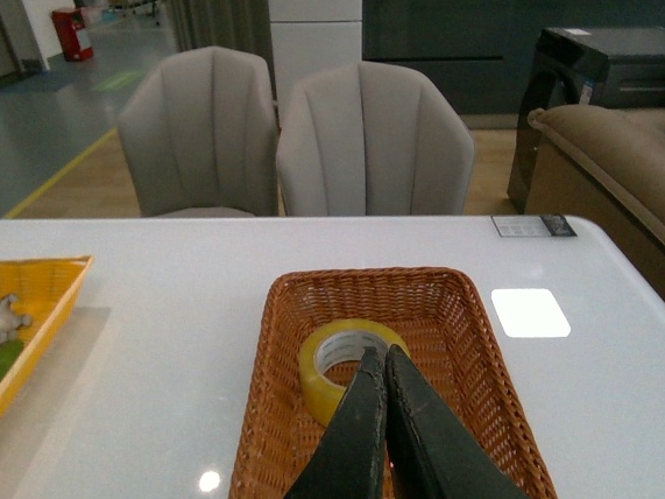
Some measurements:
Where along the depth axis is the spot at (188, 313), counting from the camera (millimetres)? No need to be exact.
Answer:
633
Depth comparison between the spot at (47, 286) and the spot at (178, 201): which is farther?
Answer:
spot at (178, 201)
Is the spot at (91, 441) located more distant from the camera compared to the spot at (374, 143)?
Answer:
No
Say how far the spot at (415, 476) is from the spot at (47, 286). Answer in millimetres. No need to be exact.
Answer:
685
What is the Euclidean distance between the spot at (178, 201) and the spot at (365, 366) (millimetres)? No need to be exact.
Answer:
1493
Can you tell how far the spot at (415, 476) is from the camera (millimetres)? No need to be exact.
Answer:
71
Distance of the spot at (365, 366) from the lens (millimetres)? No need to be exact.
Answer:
90
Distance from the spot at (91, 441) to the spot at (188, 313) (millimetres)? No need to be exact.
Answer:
200
